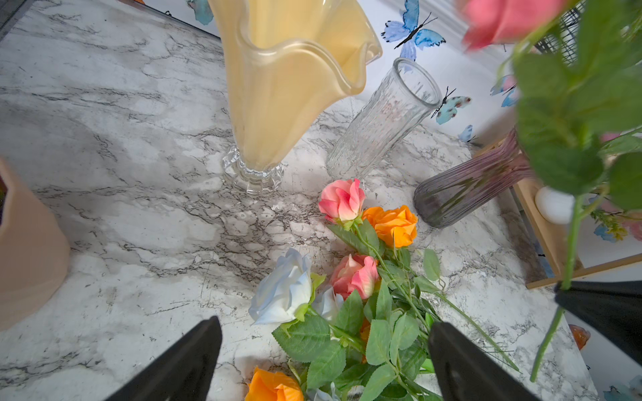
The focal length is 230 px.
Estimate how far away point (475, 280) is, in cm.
46.5
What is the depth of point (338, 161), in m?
0.381
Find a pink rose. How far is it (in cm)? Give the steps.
Pixel: (355, 274)
Opposite edges: (331, 277), (379, 277)
Size in pixels = 379 - 331 = 48 px
True size ≈ 6.2 cm
Distance = focal length × true size / size in pixels = 230 × 6.2 / 48 = 29.7 cm
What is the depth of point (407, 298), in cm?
30.8
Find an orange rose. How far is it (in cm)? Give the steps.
Pixel: (393, 223)
Opposite edges: (389, 210), (391, 247)
Size in pixels = √((391 - 389)² + (247 - 210)²) = 37 px
True size ≈ 5.1 cm
Distance = focal length × true size / size in pixels = 230 × 5.1 / 37 = 31.7 cm
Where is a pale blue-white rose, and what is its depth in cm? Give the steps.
Pixel: (284, 291)
Opposite edges: (265, 277), (301, 304)
Size in pixels = √((301 - 265)² + (304 - 277)²) = 45 px
True size ≈ 4.2 cm
Distance = focal length × true size / size in pixels = 230 × 4.2 / 45 = 21.5 cm
